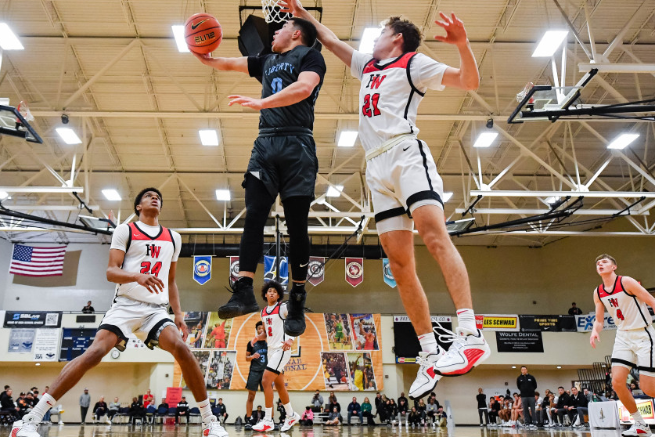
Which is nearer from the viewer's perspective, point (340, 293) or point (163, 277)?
point (163, 277)

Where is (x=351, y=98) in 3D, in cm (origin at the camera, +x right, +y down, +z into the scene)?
(60, -304, 1506)

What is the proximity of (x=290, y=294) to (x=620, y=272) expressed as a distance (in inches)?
925

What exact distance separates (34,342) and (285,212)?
76.1ft

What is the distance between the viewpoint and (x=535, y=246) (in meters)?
28.7

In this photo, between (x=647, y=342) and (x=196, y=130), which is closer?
(x=647, y=342)

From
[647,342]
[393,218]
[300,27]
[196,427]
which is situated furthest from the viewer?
[196,427]

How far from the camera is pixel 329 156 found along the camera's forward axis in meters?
19.4

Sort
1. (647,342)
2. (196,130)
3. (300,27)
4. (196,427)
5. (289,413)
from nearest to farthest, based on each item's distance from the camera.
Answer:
(300,27) → (647,342) → (289,413) → (196,427) → (196,130)

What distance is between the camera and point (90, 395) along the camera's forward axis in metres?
24.4

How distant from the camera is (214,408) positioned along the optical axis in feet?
66.4

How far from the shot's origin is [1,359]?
23.0 m

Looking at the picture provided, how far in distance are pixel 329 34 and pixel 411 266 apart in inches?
65.6

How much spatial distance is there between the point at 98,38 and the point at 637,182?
57.7 ft

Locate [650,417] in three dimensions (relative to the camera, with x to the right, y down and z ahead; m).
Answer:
(5.78, 3.57, 11.29)

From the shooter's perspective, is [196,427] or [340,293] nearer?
[196,427]

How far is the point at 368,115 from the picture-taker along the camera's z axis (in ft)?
11.6

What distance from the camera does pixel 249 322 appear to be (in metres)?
24.2

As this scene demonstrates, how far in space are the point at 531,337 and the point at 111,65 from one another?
19.5m

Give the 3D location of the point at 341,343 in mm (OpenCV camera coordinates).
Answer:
(531, 4996, 24155)

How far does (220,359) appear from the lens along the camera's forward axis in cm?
2334

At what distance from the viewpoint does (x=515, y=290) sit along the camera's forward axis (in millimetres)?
28192

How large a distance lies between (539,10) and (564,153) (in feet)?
16.0
